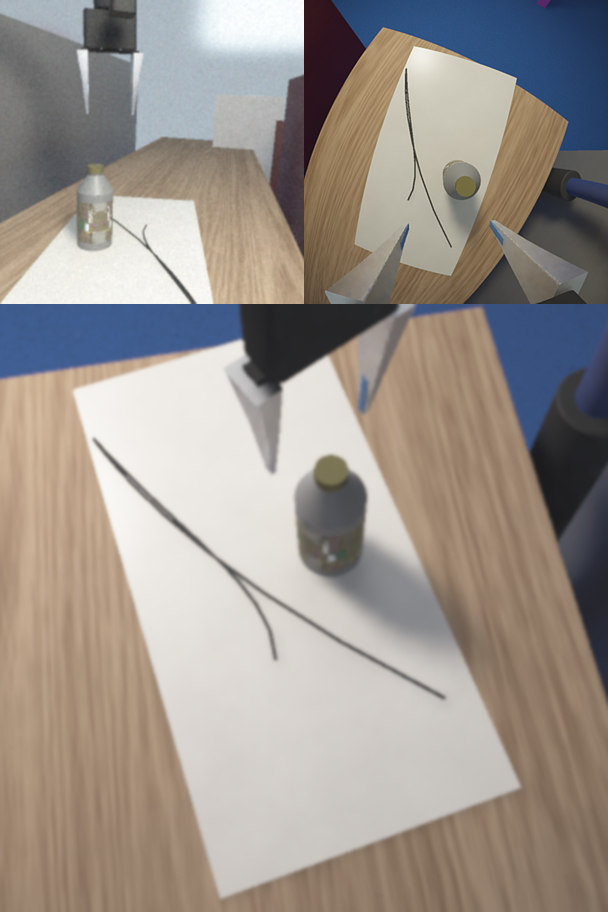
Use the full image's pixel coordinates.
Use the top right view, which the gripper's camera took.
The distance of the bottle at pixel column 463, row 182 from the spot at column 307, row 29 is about 24.0 inches.
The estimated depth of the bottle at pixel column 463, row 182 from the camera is 10.0 inches.
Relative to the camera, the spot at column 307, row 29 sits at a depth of 11.1 inches.
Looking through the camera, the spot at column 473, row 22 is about 47.5 inches away.
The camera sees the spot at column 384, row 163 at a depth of 15.4 inches.
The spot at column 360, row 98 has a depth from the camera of 15.2 inches.
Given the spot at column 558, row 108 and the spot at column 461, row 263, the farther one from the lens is the spot at column 558, row 108.
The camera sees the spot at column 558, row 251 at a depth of 17.1 inches.
